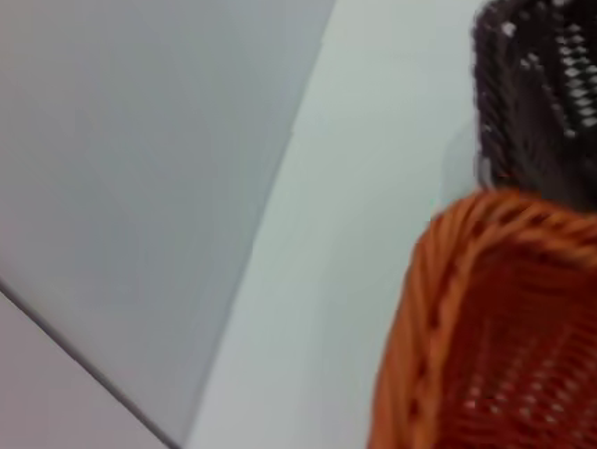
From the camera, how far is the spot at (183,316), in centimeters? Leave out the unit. 47.4
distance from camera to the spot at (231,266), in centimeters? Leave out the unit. 52.5
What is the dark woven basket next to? The dark woven basket is next to an orange woven basket.
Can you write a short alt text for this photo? A blurry close-up of an orange woven basket and a dark one against a pale, plain background.
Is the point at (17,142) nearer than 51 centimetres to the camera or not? Yes
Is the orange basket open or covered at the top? Open
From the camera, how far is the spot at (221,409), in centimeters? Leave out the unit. 48.1
